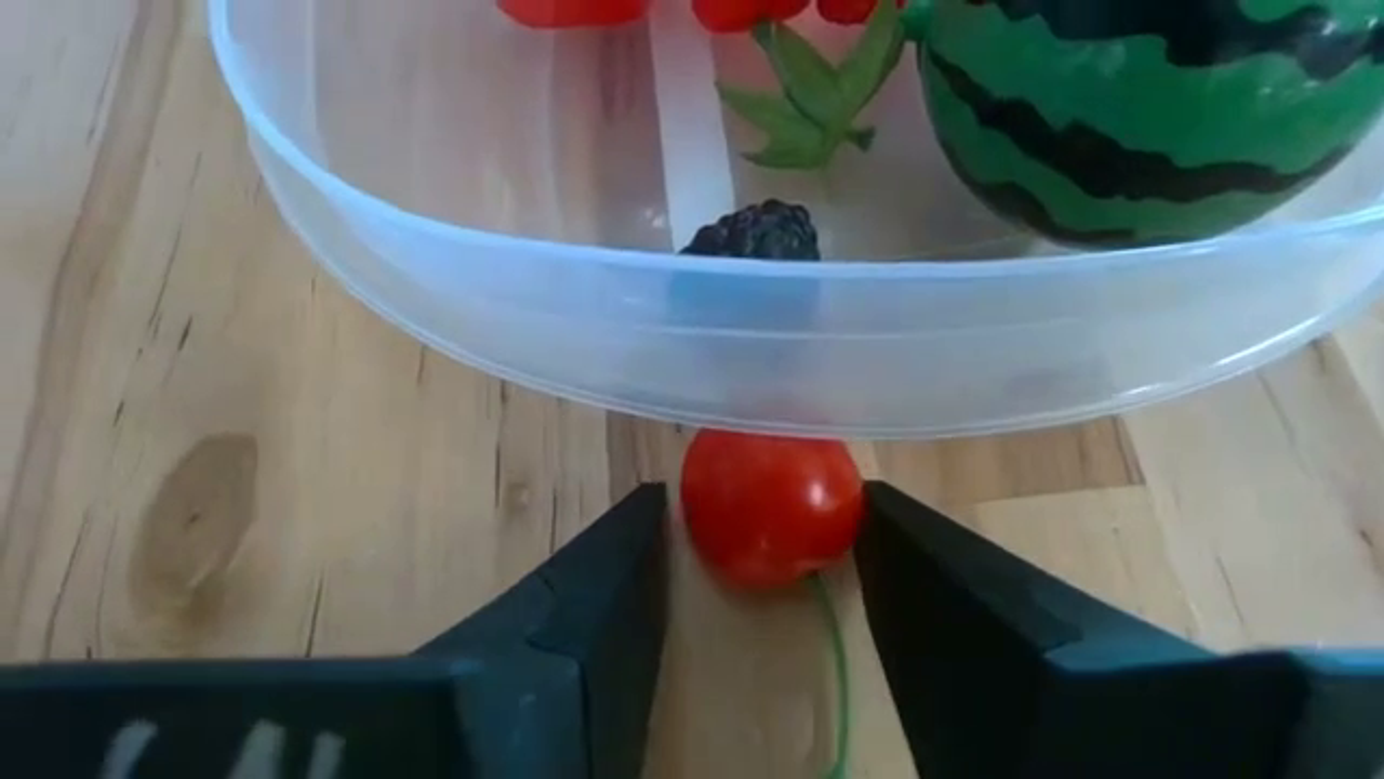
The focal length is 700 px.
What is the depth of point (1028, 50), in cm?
8.7
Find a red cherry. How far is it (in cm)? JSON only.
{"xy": [770, 505], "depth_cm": 9.9}
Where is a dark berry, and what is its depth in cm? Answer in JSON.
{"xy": [755, 230], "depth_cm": 9.9}
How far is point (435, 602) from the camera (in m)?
0.11
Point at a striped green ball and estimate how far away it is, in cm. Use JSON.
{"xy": [1160, 98], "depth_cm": 8.1}
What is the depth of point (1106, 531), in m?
0.11
